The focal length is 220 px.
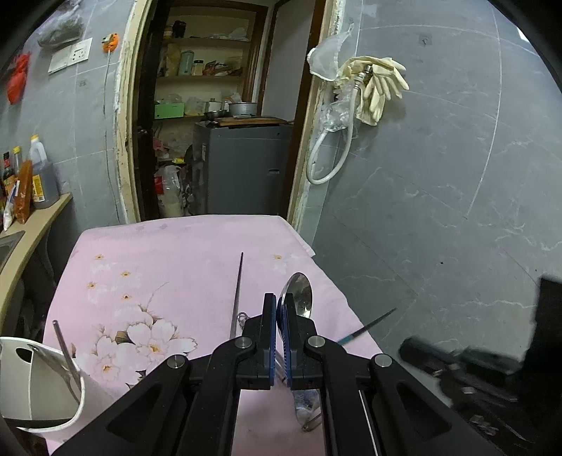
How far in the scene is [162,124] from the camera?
146.9cm

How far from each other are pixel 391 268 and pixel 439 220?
0.819ft

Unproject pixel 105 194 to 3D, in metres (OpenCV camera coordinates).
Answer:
(-0.597, -0.175, 0.559)

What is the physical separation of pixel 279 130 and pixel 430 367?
3.983 feet

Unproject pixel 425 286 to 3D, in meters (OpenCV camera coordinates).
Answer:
(0.460, 0.129, 0.552)

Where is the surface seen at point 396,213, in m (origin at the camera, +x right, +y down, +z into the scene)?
(0.388, -0.104, 0.629)

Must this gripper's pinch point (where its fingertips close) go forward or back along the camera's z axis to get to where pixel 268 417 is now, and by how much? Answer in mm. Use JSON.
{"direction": "forward", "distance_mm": 41}

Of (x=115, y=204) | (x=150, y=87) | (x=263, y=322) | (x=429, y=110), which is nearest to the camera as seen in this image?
(x=263, y=322)

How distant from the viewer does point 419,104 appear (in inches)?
17.46

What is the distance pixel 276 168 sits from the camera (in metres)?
1.210

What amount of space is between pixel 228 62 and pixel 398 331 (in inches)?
87.35

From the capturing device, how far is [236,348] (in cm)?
7.5

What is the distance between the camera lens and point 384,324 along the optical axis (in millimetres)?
719

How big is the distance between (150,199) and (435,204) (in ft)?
5.262

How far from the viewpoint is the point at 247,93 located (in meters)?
1.503

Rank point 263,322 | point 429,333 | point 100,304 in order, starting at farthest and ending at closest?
1. point 429,333
2. point 100,304
3. point 263,322

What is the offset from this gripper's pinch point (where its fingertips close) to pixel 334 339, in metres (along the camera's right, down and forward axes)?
(0.075, 0.090, 0.129)

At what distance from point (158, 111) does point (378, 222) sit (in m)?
1.700

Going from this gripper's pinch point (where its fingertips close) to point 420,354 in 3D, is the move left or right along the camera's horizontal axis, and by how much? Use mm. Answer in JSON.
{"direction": "right", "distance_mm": 117}

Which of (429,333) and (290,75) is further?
(290,75)

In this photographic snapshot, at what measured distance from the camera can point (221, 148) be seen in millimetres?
983

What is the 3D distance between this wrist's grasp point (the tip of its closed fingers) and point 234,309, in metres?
0.172

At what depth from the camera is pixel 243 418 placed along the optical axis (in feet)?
0.547

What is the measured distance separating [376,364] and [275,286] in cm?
27.1

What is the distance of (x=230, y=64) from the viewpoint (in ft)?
4.520

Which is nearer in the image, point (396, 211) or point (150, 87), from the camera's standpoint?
point (396, 211)

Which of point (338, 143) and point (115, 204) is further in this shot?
point (338, 143)
